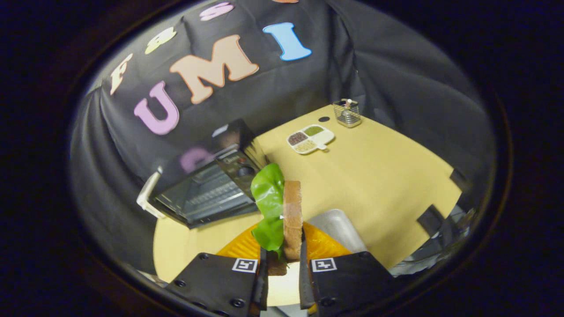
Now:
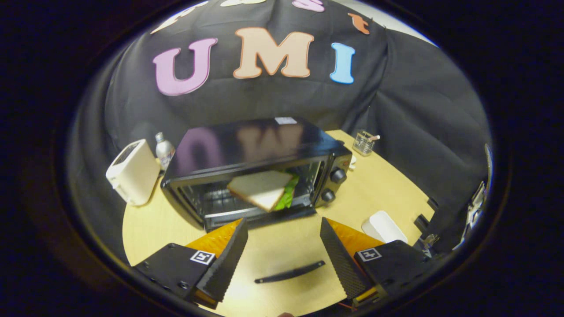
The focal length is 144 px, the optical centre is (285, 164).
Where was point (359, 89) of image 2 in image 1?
[325, 57]
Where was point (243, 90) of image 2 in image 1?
[210, 108]
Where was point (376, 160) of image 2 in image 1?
[371, 127]
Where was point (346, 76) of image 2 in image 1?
[300, 50]
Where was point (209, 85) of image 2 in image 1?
[184, 116]
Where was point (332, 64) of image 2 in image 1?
[276, 46]
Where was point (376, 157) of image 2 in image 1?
[370, 124]
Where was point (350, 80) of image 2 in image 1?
[307, 52]
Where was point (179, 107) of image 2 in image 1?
[174, 139]
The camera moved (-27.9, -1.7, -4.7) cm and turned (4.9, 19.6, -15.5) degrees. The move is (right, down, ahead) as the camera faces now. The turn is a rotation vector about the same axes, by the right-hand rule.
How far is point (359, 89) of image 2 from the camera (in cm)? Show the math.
Match in image 1: (325, 57)
Lens distortion: too large to triangulate
Depth by eye ~ 68.2 cm
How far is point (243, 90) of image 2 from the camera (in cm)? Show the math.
Match in image 1: (210, 108)
Lens distortion: too large to triangulate
Depth by eye ~ 52.6 cm
